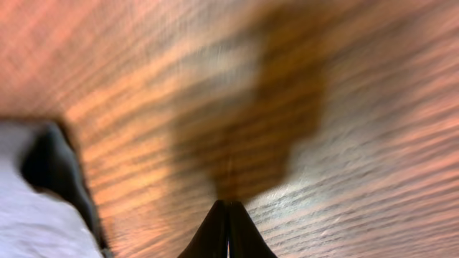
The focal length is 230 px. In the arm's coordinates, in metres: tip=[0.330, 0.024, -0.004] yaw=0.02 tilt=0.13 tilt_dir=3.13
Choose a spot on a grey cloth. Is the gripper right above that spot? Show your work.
Grey cloth: pixel (44, 228)
Where the gripper would land: (228, 203)
Error right in the picture ≈ -0.099 m
Error up in the picture ≈ -0.029 m
Picture right, in the arm's axes = (cos(yaw), sin(yaw)) = (cos(0.02), sin(0.02)) = (1.000, 0.020)
Picture up, in the arm's axes = (-sin(yaw), cos(yaw)) = (-0.020, 1.000)
Move = error right × picture right + error up × picture up = -0.099 × (1.000, 0.020) + (-0.029) × (-0.020, 1.000) = (-0.098, -0.031) m
Goal = tip + move = (0.330, 0.024) + (-0.098, -0.031) = (0.232, -0.007) m
Length of the move = √((-0.098)² + (-0.031)²) = 0.103 m
Lined up (within 0.02 m)? 0.103 ≥ 0.02, so no
